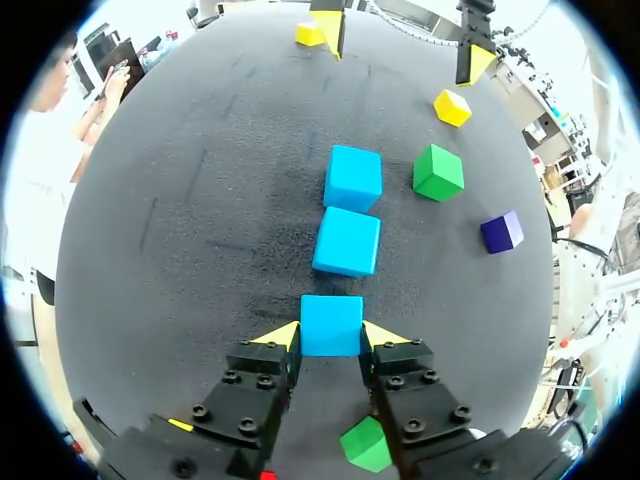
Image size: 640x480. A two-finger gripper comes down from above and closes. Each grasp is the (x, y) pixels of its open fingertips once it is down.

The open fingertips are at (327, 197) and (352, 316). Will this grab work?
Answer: No

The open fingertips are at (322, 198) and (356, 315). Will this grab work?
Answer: No

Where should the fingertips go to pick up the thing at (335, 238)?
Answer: [[297, 239], [381, 256]]

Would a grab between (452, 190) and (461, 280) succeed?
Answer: No

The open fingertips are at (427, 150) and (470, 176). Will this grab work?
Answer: No

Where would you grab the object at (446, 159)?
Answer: [[418, 149], [446, 210]]

